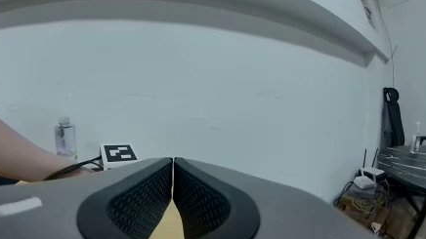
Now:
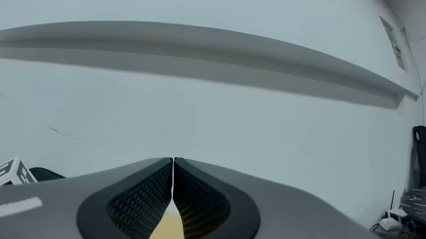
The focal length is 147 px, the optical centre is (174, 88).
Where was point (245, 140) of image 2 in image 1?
[186, 86]
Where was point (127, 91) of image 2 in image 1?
[51, 43]
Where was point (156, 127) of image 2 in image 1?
[81, 78]
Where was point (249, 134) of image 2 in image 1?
[191, 78]
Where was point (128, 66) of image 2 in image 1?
[52, 17]
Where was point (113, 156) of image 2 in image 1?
[42, 118]
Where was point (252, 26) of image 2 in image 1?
out of view
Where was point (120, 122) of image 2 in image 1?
[45, 79]
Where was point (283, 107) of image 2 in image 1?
[233, 48]
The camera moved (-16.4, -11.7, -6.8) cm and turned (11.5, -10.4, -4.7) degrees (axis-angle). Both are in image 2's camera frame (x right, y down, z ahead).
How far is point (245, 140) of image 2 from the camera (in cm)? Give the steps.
Match in image 1: (186, 86)
Lens distortion: too large to triangulate
Estimated depth ≈ 56.1 cm
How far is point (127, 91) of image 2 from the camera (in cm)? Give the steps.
Match in image 1: (51, 43)
Lens distortion: too large to triangulate
Estimated depth ≈ 63.5 cm
